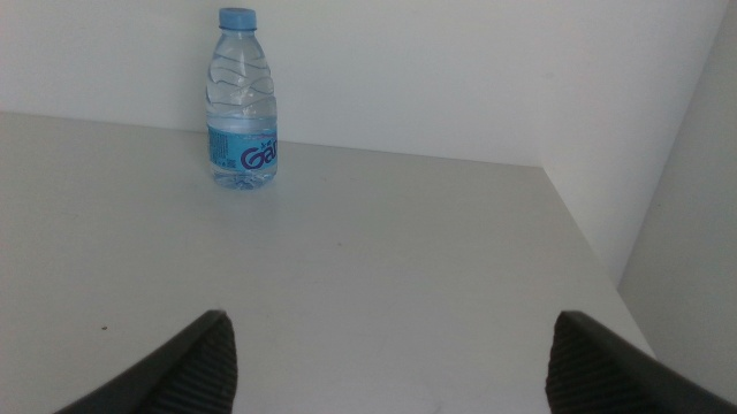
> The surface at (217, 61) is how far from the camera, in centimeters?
Approximately 47.9cm
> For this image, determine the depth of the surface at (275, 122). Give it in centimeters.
Approximately 51.5cm
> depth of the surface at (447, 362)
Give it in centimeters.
Approximately 32.5cm
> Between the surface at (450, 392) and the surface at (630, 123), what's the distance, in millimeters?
Approximately 471mm
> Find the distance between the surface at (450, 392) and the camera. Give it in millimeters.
Approximately 303mm
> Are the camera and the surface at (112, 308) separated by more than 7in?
Yes
